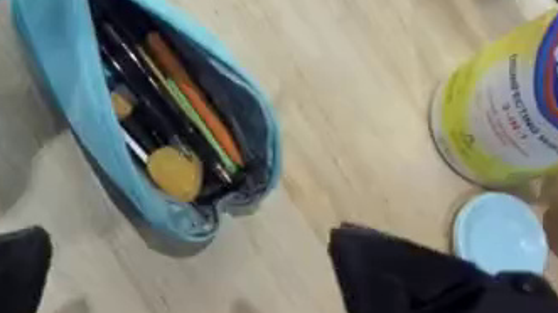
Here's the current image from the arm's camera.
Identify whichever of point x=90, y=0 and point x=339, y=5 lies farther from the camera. point x=339, y=5
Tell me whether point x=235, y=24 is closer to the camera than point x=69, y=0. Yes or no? no
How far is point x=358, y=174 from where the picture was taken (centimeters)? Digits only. 49.6
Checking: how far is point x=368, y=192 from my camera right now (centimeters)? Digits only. 49.5
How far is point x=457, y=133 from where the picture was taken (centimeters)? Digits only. 49.6
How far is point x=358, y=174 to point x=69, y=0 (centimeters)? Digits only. 25.4
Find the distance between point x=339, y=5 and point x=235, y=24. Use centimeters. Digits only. 9.2
